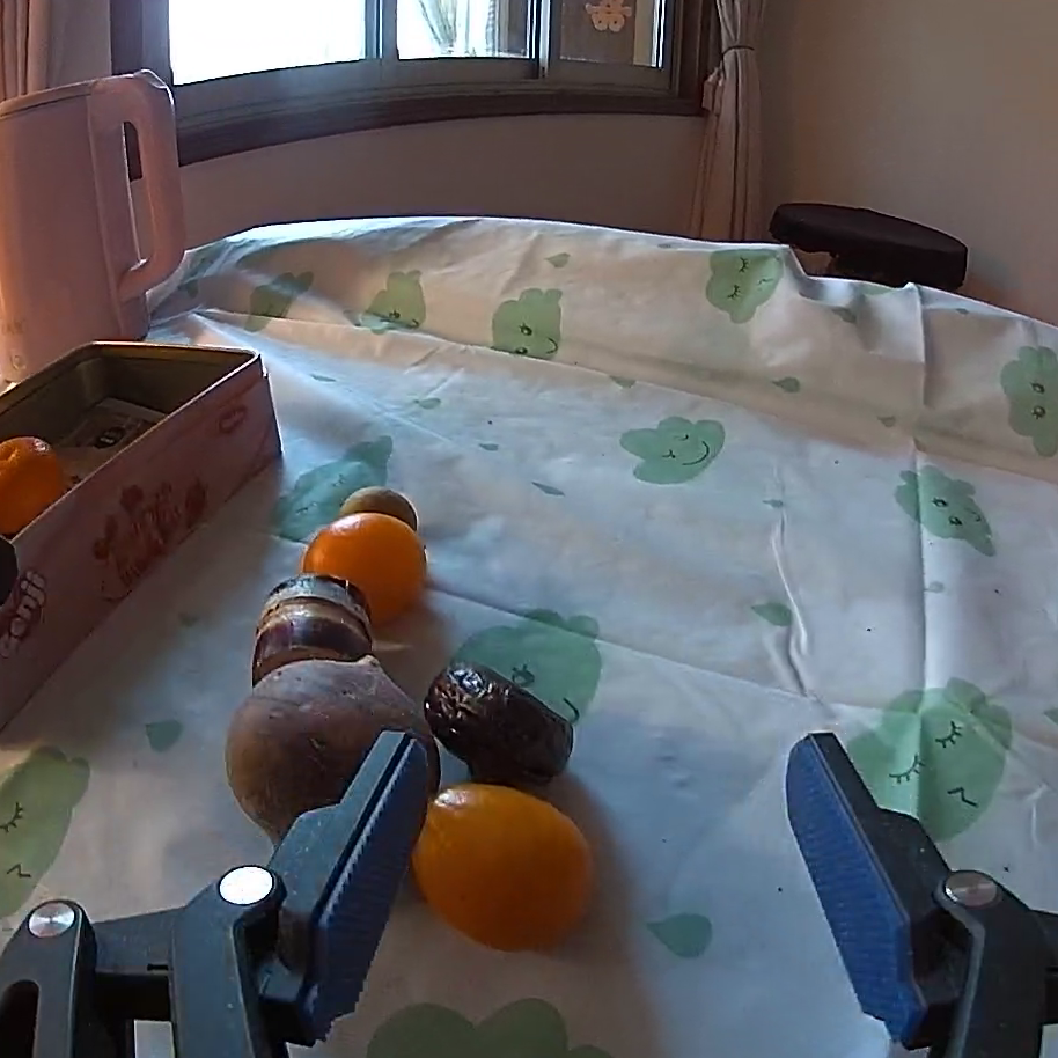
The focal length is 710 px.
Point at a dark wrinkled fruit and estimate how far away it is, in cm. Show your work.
Position in the image: (482, 714)
Endpoints: (431, 687), (557, 775)
Apparent size = sqrt((557 - 431)^2 + (775 - 687)^2) = 154 px
Actual size: about 3.7 cm
Depth = focal length * actual size / apparent size = 710 * 3.7 / 154 = 17.1 cm
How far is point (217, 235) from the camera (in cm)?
107.1
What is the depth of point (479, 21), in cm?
137.6
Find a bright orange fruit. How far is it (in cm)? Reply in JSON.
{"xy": [19, 479], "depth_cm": 22.9}
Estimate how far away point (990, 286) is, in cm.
199.1
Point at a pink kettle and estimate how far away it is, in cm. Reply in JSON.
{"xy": [58, 240], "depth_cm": 34.8}
